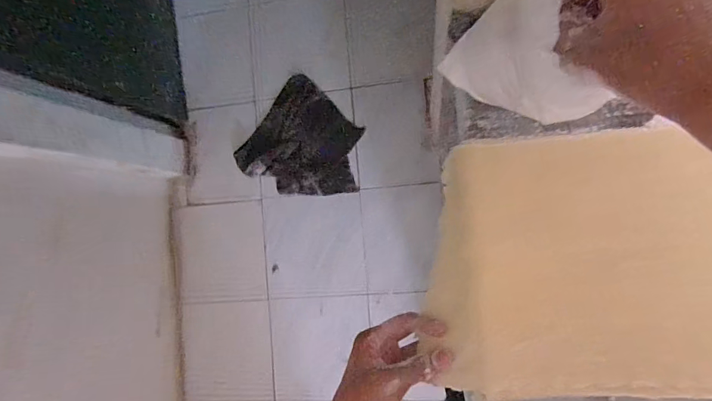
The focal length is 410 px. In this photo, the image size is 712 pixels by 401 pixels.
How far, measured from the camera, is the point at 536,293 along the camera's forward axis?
371 millimetres

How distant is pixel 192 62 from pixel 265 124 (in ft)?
1.00

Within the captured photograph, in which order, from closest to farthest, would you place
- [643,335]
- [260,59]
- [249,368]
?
1. [643,335]
2. [260,59]
3. [249,368]

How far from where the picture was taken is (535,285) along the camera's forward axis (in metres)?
0.37

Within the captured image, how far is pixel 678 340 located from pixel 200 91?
1.30m

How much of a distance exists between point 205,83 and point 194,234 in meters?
0.50

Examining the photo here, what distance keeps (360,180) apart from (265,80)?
44.5 centimetres

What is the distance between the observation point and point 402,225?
46.43 inches

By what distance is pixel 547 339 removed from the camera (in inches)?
14.37

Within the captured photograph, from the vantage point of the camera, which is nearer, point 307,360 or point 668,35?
point 668,35

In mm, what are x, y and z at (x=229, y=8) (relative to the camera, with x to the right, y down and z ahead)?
(-388, -591, 1251)

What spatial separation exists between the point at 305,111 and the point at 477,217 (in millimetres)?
971

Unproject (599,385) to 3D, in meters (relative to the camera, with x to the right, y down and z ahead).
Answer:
(0.213, 0.162, 0.355)

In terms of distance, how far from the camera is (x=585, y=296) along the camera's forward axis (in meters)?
0.37

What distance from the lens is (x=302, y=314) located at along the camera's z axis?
1215mm

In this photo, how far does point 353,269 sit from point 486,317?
2.747 ft

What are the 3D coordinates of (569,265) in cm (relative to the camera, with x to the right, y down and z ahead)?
(19.6, 5.9, 37.4)

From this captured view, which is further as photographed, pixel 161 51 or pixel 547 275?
pixel 161 51

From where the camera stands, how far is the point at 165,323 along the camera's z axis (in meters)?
1.23

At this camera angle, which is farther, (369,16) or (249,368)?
(249,368)

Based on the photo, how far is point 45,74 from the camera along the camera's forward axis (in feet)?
3.10

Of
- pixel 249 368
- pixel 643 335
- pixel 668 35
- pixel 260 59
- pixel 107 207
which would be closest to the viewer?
pixel 668 35

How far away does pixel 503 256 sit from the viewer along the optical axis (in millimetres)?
374
